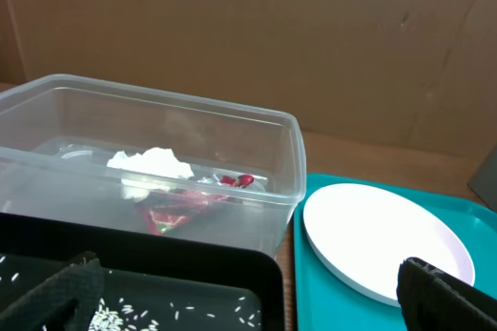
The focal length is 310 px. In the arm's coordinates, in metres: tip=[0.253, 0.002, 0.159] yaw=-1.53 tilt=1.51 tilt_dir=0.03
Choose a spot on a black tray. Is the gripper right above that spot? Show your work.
Black tray: at (165, 270)
Going straight down, the gripper lands: below the image
Error right in the image: about -0.050 m
Error up in the image: about 0.124 m
Image right, in the arm's axes = (cos(yaw), sin(yaw)) = (cos(-1.53), sin(-1.53)) = (0.041, -0.999)
Image up, in the arm's axes = (-sin(yaw), cos(yaw)) = (0.999, 0.041)
Move = error right * image right + error up * image up = -0.050 * (0.041, -0.999) + 0.124 * (0.999, 0.041) = (0.122, 0.055) m
Goal = tip + move = (0.253, 0.002) + (0.122, 0.055) = (0.375, 0.057) m
Length of the move = sqrt(0.122^2 + 0.055^2) = 0.134 m
Lined up (within 0.02 m)? 0.134 >= 0.02, so no
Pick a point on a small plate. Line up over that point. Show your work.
Small plate: at (370, 229)
Going straight down, the gripper lands: below the image
Error right in the image: about 0.174 m
Error up in the image: about 0.220 m
Image right, in the arm's axes = (cos(yaw), sin(yaw)) = (cos(-1.53), sin(-1.53)) = (0.041, -0.999)
Image up, in the arm's axes = (-sin(yaw), cos(yaw)) = (0.999, 0.041)
Move = error right * image right + error up * image up = 0.174 * (0.041, -0.999) + 0.220 * (0.999, 0.041) = (0.227, -0.165) m
Goal = tip + move = (0.253, 0.002) + (0.227, -0.165) = (0.480, -0.163) m
Length of the move = sqrt(0.227^2 + (-0.165)^2) = 0.281 m
Lined up already (within 0.02 m)? 0.281 >= 0.02, so no
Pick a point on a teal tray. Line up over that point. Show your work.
Teal tray: at (334, 308)
Going straight down, the gripper lands: below the image
Error right in the image: about 0.105 m
Error up in the image: about 0.111 m
Image right, in the arm's axes = (cos(yaw), sin(yaw)) = (cos(-1.53), sin(-1.53)) = (0.041, -0.999)
Image up, in the arm's axes = (-sin(yaw), cos(yaw)) = (0.999, 0.041)
Move = error right * image right + error up * image up = 0.105 * (0.041, -0.999) + 0.111 * (0.999, 0.041) = (0.115, -0.100) m
Goal = tip + move = (0.253, 0.002) + (0.115, -0.100) = (0.368, -0.098) m
Length of the move = sqrt(0.115^2 + (-0.100)^2) = 0.152 m
Lined up already (within 0.02 m)? 0.152 >= 0.02, so no
